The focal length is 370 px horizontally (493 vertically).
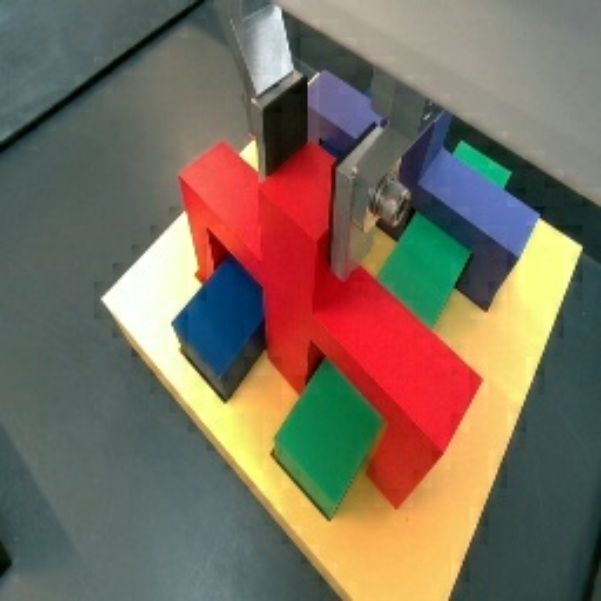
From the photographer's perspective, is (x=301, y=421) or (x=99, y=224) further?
(x=99, y=224)

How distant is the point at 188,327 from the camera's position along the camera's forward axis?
0.194 m

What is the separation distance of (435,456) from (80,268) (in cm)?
29.5

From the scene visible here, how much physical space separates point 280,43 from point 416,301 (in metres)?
0.124

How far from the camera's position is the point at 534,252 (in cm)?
24.8

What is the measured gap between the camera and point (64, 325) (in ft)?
0.937

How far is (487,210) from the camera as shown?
20.7 centimetres

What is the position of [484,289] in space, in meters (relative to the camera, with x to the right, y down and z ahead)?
(0.116, -0.005, 0.222)

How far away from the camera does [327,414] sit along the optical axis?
0.176 m

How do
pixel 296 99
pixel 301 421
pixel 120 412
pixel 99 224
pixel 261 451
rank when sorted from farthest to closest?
pixel 99 224, pixel 120 412, pixel 261 451, pixel 301 421, pixel 296 99

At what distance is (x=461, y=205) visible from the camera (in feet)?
0.684

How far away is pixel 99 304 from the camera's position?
0.293m

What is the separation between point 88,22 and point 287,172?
38.1 centimetres

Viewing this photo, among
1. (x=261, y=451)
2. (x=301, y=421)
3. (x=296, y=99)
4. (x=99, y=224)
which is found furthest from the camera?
(x=99, y=224)

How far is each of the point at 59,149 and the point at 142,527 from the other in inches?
11.43

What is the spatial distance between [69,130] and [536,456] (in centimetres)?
46.5

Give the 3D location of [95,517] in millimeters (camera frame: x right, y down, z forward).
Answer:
(-127, 105, 233)

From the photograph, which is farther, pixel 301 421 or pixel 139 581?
pixel 139 581

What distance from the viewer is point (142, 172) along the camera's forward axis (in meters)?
0.349

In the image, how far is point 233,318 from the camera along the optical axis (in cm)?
19.6

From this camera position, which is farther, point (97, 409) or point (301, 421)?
point (97, 409)

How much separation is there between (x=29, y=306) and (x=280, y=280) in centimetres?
24.7

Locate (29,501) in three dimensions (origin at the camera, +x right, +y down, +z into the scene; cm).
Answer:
(-17.2, 9.8, 23.6)
